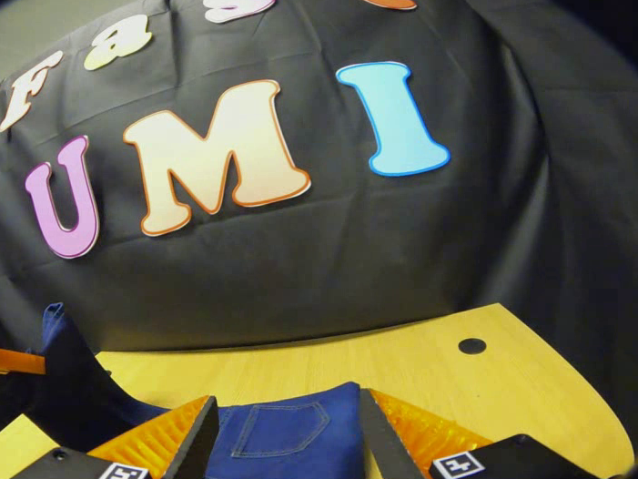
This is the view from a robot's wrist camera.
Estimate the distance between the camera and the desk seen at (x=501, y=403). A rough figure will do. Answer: ~296 mm
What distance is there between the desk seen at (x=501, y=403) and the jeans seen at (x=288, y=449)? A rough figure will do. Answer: ~311 mm
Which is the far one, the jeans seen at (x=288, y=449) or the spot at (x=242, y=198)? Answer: the spot at (x=242, y=198)
